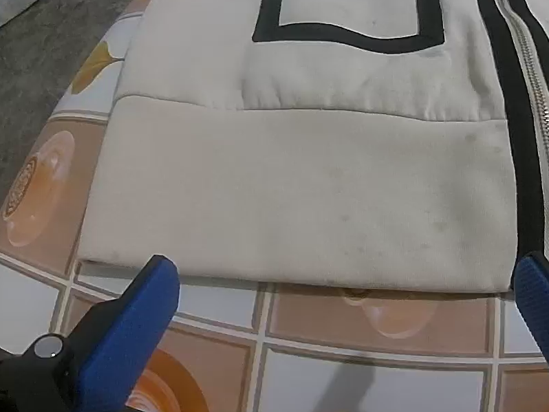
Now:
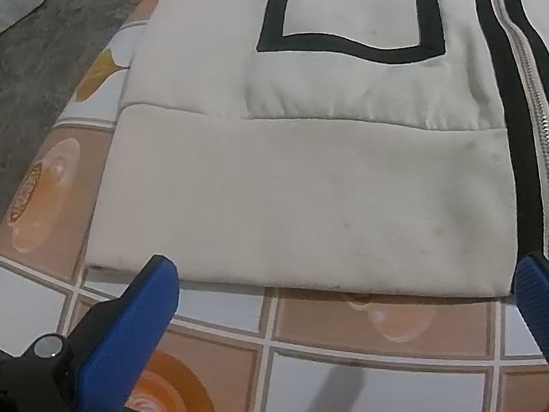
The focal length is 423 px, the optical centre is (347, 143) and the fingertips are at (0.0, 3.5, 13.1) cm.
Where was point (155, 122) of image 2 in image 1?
[150, 113]
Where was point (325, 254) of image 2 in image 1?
[322, 249]
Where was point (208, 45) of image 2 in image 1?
[204, 35]
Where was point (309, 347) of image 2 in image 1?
[305, 344]
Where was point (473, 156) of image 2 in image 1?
[474, 148]
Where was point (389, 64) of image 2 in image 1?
[388, 54]
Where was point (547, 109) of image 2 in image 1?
[548, 100]
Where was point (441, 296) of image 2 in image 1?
[440, 292]
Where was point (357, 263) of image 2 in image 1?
[355, 257]
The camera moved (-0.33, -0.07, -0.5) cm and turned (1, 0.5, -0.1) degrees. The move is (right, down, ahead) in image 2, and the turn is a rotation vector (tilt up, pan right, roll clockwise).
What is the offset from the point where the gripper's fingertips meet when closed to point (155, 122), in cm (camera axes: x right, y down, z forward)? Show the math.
Match in image 1: (150, 113)
Lens distortion: too large to triangulate
Estimated depth ≈ 23.9 cm
Right of the camera ≈ -11.7 cm
Down from the camera ≈ -1.3 cm
From the fingertips = (right, down, depth) - fingertips = (-11.7, -1.3, 23.9) - (0.0, 3.5, 13.1) = (-11.7, -4.8, 10.8) cm
Would the fingertips close on that exact spot? no
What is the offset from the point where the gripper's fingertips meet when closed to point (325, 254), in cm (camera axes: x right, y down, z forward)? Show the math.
Match in image 1: (322, 249)
Lens distortion: small
Corrected for the turn = (322, 249) rotated by (-1, -0.5, 0.1) degrees = (318, 257)
Disparity in x = 318 - 325 = -7 px, too small to triangulate
Estimated depth ≈ 19.8 cm
Right of the camera ≈ -1.1 cm
Down from the camera ≈ 5.4 cm
From the fingertips = (right, down, depth) - fingertips = (-1.1, 5.4, 19.8) - (0.0, 3.5, 13.1) = (-1.1, 1.9, 6.7) cm
Would the fingertips close on that exact spot? no
